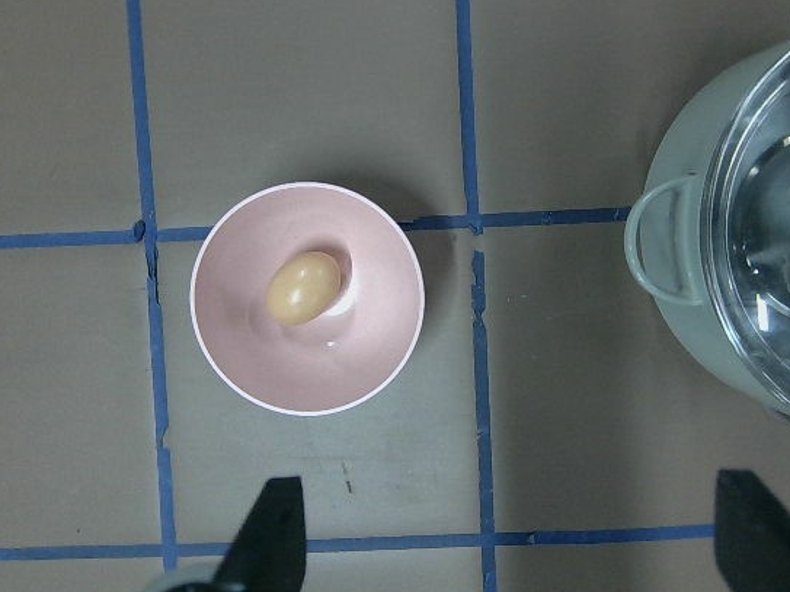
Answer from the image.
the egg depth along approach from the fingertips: 295 millimetres
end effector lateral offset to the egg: left 114 millimetres
